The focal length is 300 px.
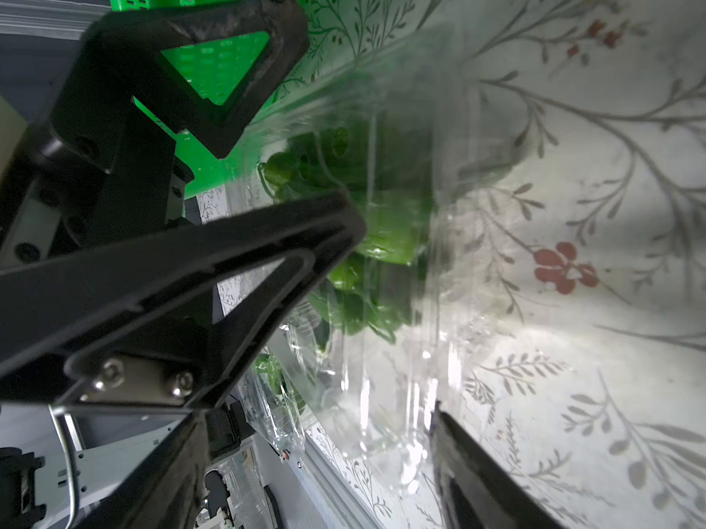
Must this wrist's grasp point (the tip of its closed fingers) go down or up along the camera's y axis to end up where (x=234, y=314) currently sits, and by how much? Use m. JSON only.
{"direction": "up", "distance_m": 0.035}

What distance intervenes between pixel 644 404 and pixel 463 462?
75 millimetres

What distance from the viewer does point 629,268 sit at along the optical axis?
0.105m

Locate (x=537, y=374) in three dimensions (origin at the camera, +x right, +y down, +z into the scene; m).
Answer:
(0.077, 0.044, 0.137)

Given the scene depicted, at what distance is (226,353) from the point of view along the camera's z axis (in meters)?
0.087

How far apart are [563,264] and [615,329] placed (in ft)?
0.082

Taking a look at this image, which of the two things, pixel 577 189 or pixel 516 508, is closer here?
pixel 516 508

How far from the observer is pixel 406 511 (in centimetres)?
24.9

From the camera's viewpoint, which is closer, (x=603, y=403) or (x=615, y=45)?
(x=615, y=45)

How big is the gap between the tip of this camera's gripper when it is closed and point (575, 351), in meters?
0.099

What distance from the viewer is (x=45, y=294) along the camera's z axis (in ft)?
0.176

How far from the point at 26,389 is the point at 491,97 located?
6.49 inches

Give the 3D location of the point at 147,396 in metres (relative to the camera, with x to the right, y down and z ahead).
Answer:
(-0.056, 0.033, 0.075)

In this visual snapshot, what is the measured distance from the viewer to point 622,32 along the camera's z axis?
92 mm

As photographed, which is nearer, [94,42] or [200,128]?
[94,42]

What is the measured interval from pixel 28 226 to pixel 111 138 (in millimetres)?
41

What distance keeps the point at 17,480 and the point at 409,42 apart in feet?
1.649

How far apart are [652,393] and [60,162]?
20.6 cm

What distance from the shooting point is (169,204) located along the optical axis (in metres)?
0.123

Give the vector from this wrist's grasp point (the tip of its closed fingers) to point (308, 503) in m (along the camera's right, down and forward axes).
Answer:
(-0.067, 0.321, 0.398)

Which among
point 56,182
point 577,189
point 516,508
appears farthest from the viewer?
point 577,189

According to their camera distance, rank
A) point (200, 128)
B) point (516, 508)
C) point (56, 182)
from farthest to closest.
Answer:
point (200, 128), point (56, 182), point (516, 508)

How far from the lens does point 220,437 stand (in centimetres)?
48.8

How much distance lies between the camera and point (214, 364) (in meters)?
0.088

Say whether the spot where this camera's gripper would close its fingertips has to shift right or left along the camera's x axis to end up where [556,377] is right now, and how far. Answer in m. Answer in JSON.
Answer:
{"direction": "right", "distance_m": 0.092}

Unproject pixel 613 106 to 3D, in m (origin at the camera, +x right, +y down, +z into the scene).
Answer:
(0.077, -0.044, 0.098)

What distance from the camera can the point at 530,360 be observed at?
138 mm
